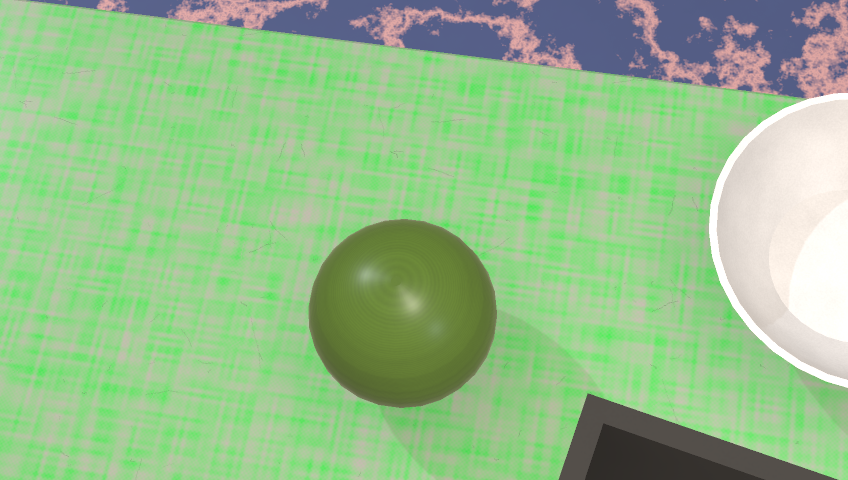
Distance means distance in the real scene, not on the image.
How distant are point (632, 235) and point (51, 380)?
9.86 inches

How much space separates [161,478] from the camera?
50.4cm

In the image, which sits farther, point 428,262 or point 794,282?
point 794,282

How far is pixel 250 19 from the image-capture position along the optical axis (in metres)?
1.353

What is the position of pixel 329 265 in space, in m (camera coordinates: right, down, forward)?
(-0.035, 0.010, 0.472)

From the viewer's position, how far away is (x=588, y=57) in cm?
131.5

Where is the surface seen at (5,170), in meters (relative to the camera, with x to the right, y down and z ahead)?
(-0.186, -0.031, 0.560)

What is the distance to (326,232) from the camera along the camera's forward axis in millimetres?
541

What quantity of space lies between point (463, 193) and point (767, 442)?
0.532 feet

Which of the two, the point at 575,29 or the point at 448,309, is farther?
the point at 575,29

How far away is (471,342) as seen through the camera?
0.463m

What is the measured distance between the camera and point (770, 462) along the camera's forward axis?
32.6cm

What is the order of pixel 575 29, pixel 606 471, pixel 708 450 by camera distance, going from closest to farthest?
pixel 708 450 < pixel 606 471 < pixel 575 29

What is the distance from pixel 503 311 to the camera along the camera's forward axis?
0.523 m

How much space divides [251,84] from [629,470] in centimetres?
28.0

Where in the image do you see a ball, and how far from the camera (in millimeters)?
(402, 313), 450 millimeters

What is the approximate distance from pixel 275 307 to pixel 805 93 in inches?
35.42

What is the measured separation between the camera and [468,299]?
0.461 meters
